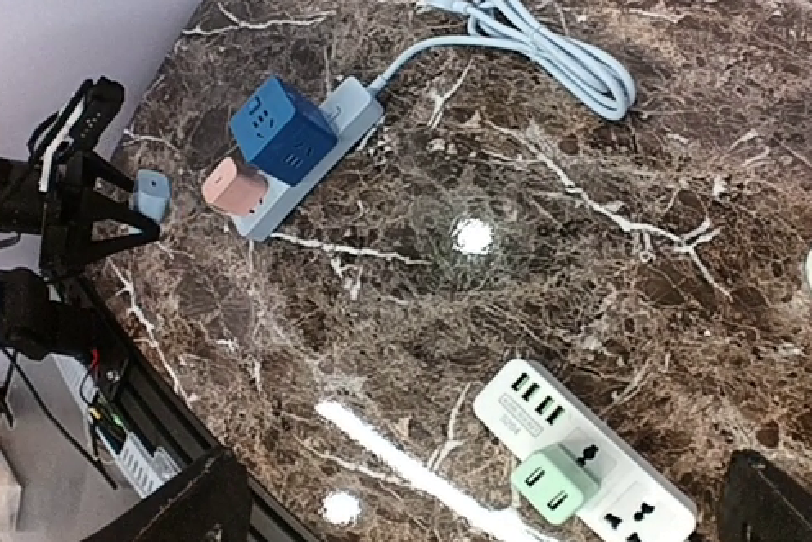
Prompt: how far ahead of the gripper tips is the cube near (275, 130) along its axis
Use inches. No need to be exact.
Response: 13 inches.

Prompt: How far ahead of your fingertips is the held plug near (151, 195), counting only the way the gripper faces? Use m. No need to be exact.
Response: 0.30 metres.

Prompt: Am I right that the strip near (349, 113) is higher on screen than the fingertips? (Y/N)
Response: Y.

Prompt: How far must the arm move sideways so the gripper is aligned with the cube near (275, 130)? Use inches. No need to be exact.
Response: 6 inches to the left.

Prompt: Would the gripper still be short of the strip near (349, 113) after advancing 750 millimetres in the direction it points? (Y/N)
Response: N.

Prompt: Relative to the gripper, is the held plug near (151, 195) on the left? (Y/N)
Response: Y.

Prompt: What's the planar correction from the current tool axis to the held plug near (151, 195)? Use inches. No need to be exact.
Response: 11 inches to the left, 3 inches down.

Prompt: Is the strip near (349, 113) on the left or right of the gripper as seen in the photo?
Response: Left.

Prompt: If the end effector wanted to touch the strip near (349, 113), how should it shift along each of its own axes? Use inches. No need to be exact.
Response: 5 inches to the left, 2 inches down, 15 inches forward.

